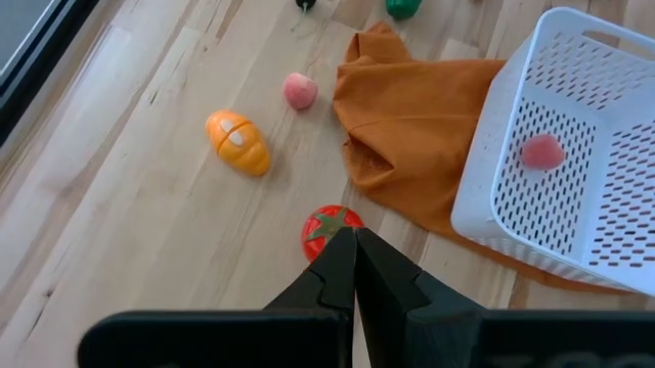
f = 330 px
Teleop check — nudging the hand 3 inches forward, would it still be short of the pink produce at (x=544, y=154)?
(A) No
(B) Yes
B
What's the straight-line gap from fingertip to the tomato at (x=333, y=216)?
(A) 10.9 inches
(B) 19.3 inches
(C) 6.1 inches
C
Approach-axis distance from fingertips to the white basket at (x=565, y=218), please.
(A) 4.8 inches
(B) 7.2 inches
B
Say whether the white basket at (x=565, y=218) is left of the gripper.
(A) Yes
(B) No
B
